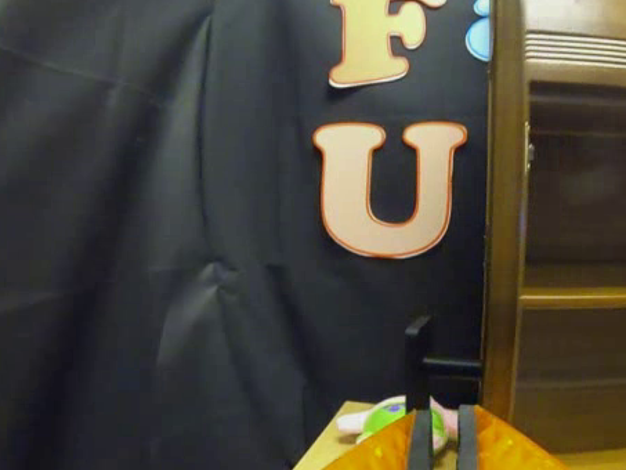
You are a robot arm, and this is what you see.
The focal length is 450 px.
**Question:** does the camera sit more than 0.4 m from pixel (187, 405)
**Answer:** Yes.

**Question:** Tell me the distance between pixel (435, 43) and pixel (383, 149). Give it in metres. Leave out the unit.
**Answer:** 0.307

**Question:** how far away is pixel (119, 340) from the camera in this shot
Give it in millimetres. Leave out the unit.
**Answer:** 704

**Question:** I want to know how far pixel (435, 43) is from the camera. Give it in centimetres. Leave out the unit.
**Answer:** 88.2

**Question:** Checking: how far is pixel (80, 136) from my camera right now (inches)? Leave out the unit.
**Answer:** 25.3

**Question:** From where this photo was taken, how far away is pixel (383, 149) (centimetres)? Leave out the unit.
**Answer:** 91.8

